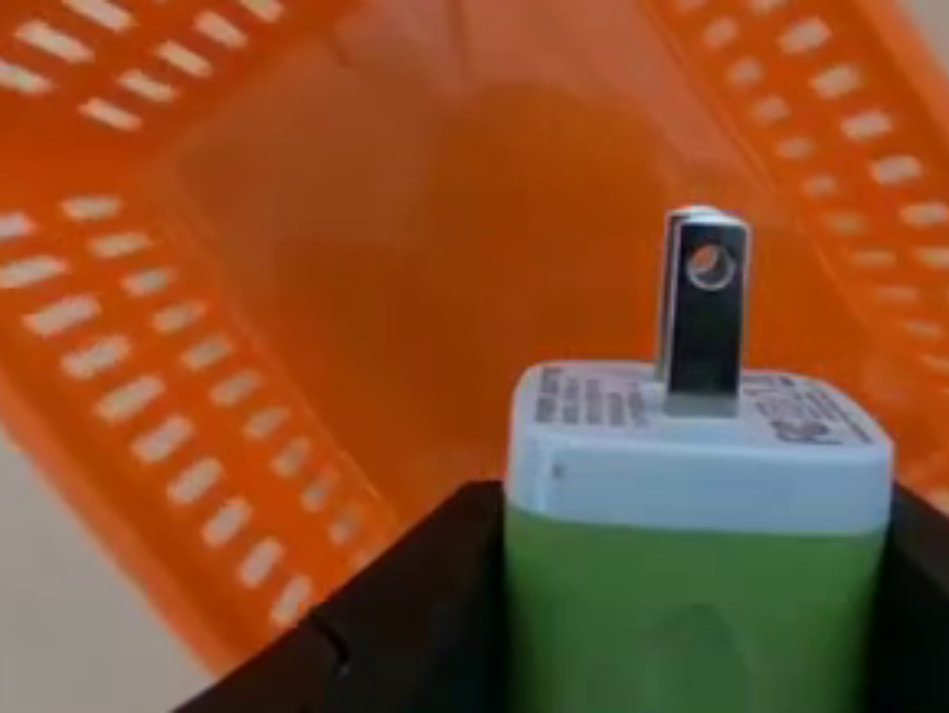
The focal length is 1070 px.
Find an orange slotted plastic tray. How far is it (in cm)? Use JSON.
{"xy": [253, 155], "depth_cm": 17.4}
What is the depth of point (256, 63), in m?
0.17
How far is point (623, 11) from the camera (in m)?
0.17
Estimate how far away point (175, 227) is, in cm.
17.4
